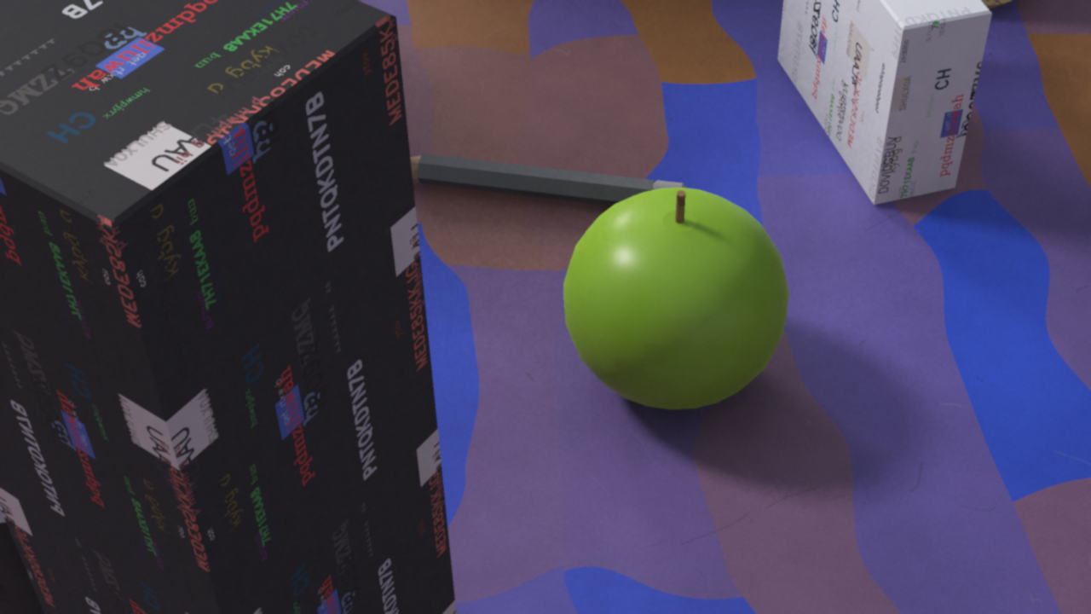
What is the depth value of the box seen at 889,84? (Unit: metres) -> 0.505
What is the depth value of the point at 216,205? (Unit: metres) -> 0.256
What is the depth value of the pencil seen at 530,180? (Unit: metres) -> 0.538
